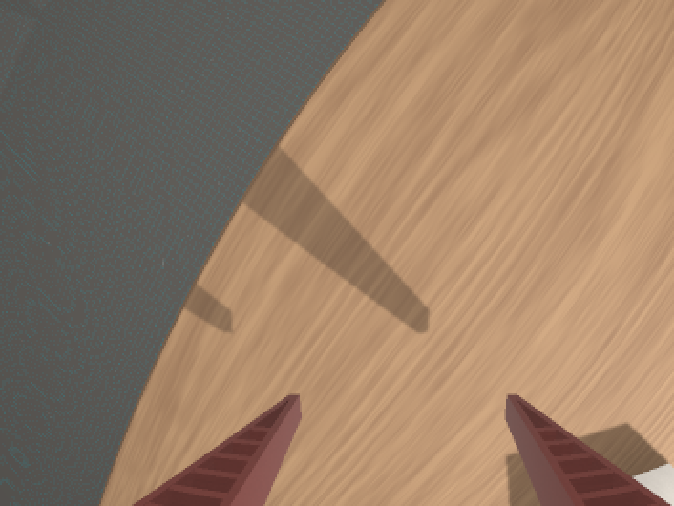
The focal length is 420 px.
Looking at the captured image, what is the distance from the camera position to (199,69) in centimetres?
91.7

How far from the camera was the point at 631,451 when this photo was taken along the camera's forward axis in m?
0.16

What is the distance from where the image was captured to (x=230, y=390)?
0.19 meters

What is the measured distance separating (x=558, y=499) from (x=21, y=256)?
1439 millimetres

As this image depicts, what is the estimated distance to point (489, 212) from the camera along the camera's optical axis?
0.523 feet

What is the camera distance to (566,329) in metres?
0.16

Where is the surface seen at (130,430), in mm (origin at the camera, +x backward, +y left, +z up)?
(-201, 117, -94)

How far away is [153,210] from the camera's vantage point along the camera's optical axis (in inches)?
38.60

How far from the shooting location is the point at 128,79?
37.21 inches

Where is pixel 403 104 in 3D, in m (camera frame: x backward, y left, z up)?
(-0.158, -0.025, 0.059)

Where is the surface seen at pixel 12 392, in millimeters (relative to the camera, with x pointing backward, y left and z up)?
(-1170, 1201, -471)

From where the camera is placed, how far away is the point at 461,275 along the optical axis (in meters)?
0.17

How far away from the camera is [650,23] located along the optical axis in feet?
0.44

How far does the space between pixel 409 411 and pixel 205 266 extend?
110mm
